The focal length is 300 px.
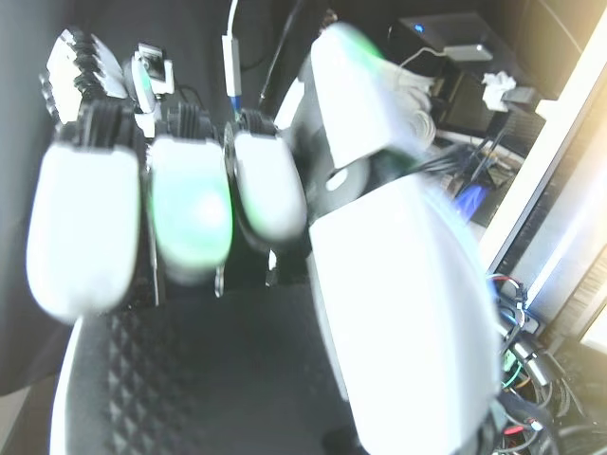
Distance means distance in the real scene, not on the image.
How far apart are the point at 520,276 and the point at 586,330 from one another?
95 millimetres

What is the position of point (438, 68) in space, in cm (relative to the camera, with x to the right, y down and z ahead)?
(53.4, -71.7, 120.3)

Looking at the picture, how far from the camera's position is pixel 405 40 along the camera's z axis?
1.098 meters

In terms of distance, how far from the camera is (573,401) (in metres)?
0.267

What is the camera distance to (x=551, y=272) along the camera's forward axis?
36.4 centimetres

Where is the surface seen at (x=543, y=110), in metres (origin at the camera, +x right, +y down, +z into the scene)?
(0.504, -0.287, 0.619)

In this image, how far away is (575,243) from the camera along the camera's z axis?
0.347m

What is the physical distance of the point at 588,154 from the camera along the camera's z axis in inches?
13.54

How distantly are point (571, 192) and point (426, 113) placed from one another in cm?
104.7

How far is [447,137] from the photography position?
1.580 metres

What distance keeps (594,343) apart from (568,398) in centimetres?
10.2

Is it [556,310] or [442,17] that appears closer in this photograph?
[556,310]

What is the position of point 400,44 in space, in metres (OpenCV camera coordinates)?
(0.351, -0.756, 1.111)

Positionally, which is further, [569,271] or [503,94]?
[503,94]

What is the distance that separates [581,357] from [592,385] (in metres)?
0.035

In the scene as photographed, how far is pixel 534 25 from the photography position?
69.6 centimetres

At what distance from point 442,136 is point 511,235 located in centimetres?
139.1

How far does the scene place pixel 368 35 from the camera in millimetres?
1144

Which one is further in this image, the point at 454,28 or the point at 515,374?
the point at 454,28

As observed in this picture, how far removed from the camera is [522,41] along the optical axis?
718 mm

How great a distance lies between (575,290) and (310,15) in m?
0.957
